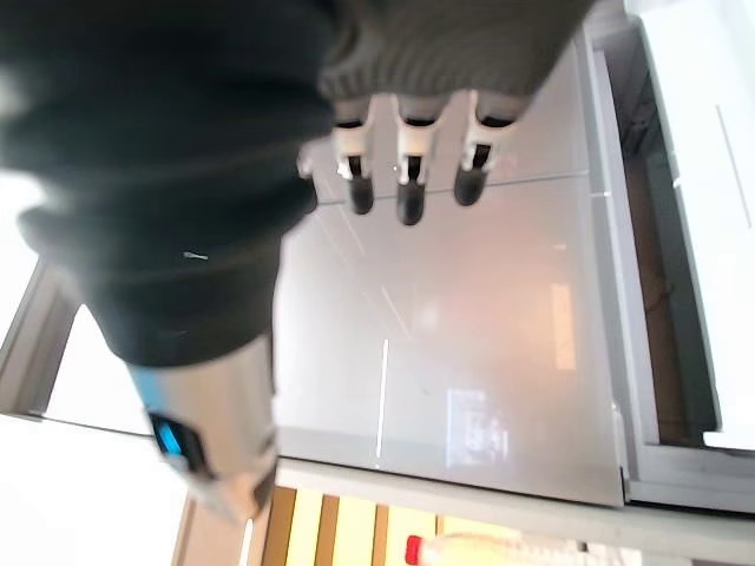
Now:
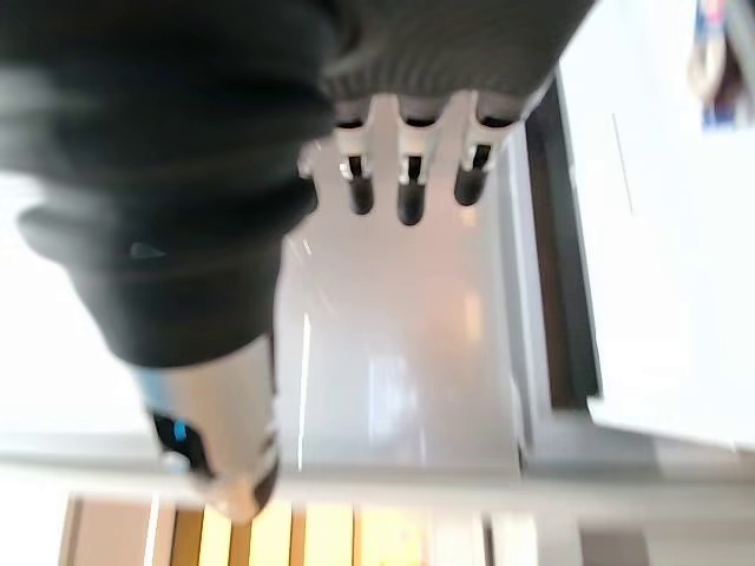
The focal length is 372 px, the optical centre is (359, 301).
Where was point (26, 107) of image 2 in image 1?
on the gripper
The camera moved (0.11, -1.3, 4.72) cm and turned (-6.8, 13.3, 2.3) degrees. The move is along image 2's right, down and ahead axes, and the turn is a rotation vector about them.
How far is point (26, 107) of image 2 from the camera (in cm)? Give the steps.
Same point in image 1: it moves with the camera, so can't triangulate
Depth ≈ 4.5 cm
